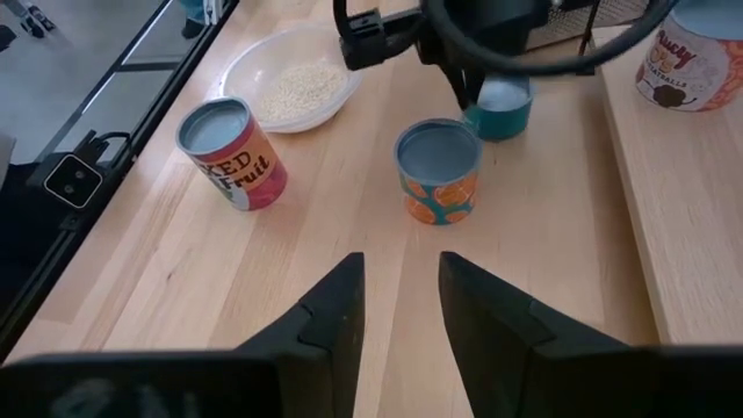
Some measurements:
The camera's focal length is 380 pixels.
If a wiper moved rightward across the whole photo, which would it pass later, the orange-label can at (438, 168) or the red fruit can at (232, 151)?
the orange-label can

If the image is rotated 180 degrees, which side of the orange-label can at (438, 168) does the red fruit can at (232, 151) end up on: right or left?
right

